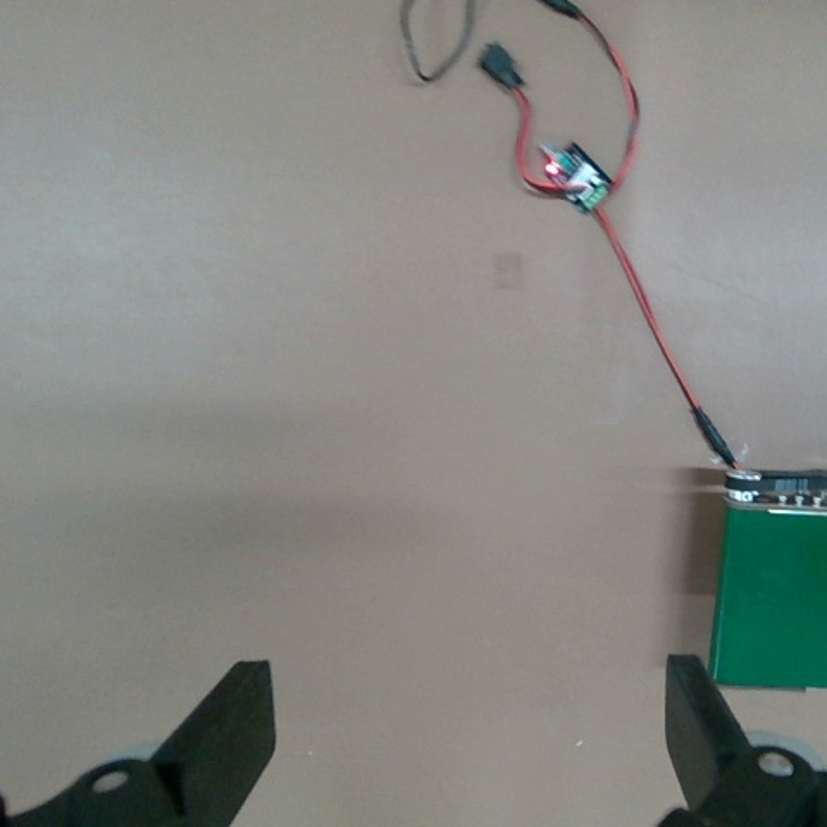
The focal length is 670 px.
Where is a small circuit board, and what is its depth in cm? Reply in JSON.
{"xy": [572, 171], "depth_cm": 54.3}
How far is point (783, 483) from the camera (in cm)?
53.5
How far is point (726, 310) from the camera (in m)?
0.57
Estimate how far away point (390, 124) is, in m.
0.54
